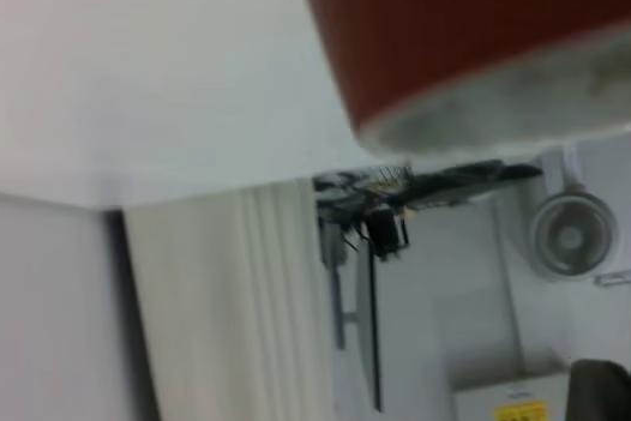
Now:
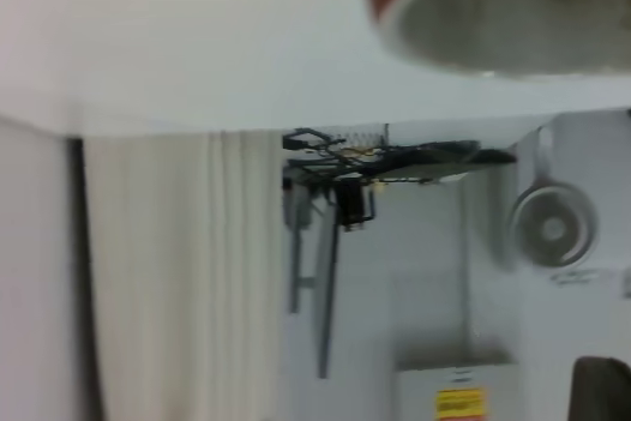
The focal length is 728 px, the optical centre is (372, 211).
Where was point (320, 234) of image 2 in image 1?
[357, 268]
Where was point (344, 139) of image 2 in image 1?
[368, 175]
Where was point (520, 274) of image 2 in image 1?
[561, 283]
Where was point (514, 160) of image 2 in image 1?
[539, 172]
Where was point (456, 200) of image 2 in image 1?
[488, 218]
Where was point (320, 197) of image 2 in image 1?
[353, 232]
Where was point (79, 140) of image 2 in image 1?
[119, 213]
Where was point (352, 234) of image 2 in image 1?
[388, 264]
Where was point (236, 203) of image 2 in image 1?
[274, 252]
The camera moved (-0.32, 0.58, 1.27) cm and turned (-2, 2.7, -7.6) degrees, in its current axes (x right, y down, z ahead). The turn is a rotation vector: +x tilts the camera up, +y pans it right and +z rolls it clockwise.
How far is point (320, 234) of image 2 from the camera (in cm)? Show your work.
Match in image 1: (357, 268)
Lens distortion: small
Without the rotation = (357, 268) rotated by (2, -2.7, 7.6) degrees = (317, 238)
Disparity in y = 238 - 234 = 4 px, too small to triangulate
Estimated depth ≈ 88.8 cm
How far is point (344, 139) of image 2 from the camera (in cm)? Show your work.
Match in image 1: (368, 175)
Lens distortion: small
Without the rotation = (368, 175) rotated by (2, -2.7, 7.6) degrees = (340, 147)
Disparity in y = 147 - 139 = 8 px, too small to triangulate
Estimated depth ≈ 75.8 cm
